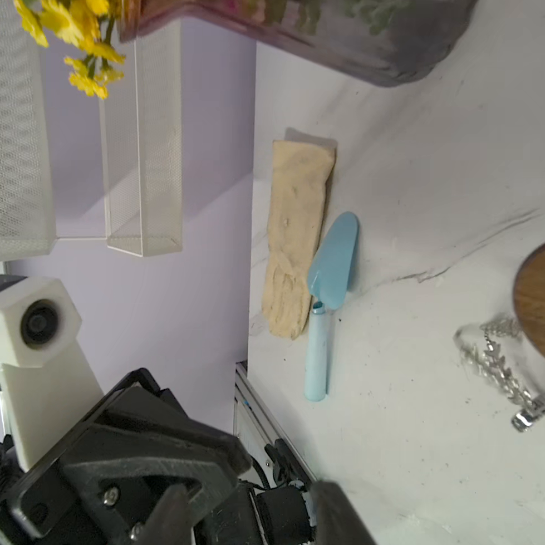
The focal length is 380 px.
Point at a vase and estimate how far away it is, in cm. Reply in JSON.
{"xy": [376, 21], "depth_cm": 22.9}
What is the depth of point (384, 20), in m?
0.229
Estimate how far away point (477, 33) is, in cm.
24.0
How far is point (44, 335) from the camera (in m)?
0.172
